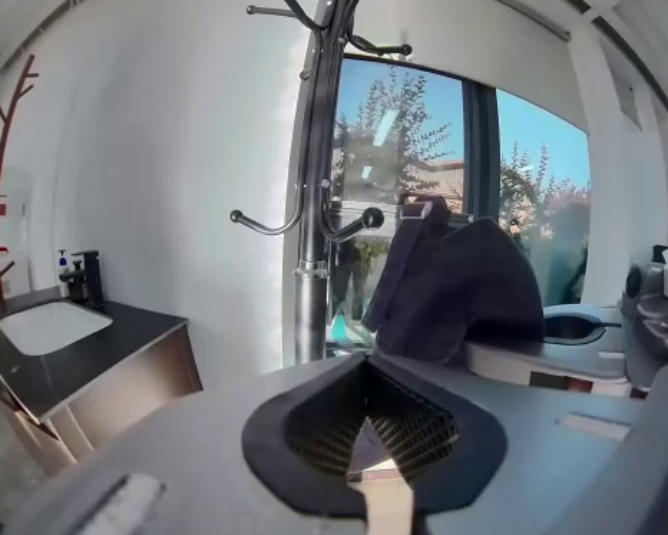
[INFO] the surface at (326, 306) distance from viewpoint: 318 millimeters.
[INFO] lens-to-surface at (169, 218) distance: 537 millimeters.
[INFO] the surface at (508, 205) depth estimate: 784 millimeters.
